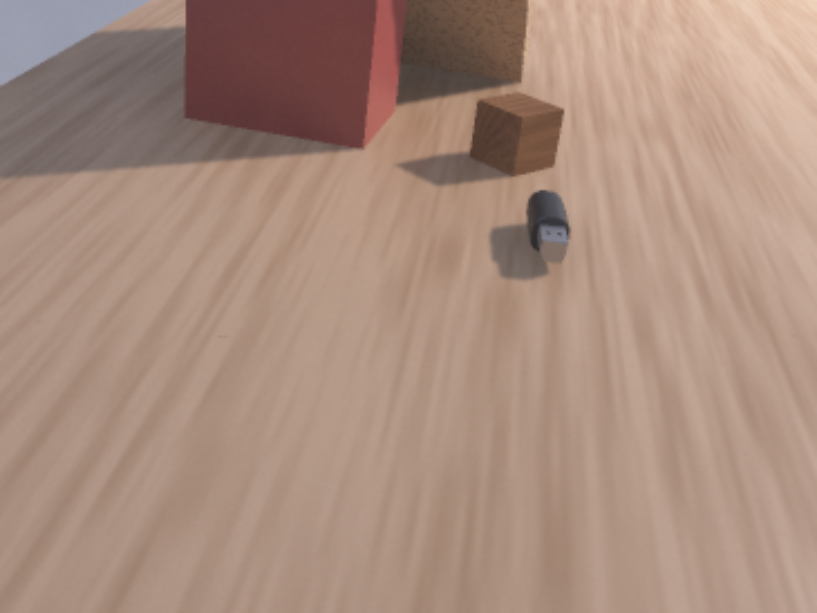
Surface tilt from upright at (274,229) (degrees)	90°
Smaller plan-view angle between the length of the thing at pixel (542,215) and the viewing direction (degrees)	1°
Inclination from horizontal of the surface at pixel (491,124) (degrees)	90°
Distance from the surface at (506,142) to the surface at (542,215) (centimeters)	7.0 cm
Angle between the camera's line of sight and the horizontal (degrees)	28°
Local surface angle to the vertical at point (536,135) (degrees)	0°
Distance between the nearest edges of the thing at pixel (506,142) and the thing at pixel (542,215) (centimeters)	4.3 cm
